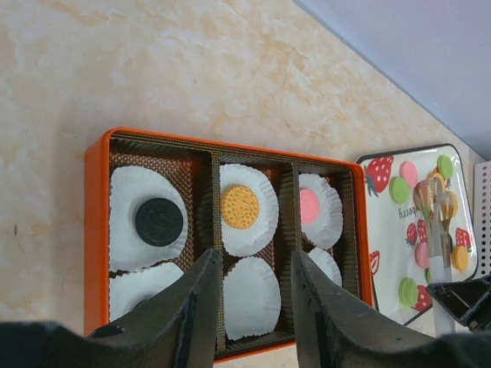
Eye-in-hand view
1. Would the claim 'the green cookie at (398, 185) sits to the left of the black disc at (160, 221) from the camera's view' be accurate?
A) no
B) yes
A
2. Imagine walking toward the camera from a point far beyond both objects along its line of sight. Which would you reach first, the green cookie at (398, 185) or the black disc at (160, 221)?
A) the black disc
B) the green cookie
B
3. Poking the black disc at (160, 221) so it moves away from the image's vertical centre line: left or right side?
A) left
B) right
B
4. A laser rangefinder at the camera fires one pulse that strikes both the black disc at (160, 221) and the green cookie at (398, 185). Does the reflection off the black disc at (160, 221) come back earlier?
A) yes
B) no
A
